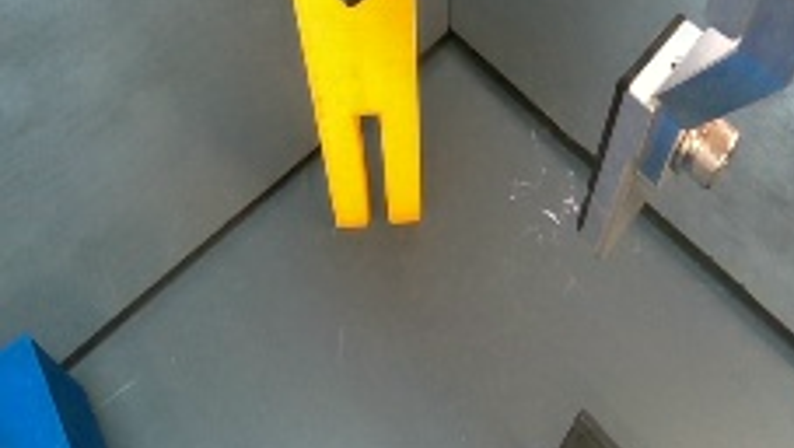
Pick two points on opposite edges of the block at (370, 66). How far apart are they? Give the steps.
Real span: about 4.9 cm
Endpoints: (310, 71), (414, 64)
Span in the image = sqrt((414 - 310)^2 + (71 - 64)^2) = 104 px
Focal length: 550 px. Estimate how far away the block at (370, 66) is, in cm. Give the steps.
Distance = focal length * real span / span in the image = 550 * 4.9 / 104 = 25.9 cm
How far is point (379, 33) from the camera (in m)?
0.248
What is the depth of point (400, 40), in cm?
25.1
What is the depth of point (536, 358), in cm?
30.0
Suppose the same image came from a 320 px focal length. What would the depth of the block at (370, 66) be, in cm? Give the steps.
Distance = focal length * real span / span in the image = 320 * 4.9 / 104 = 15.1 cm
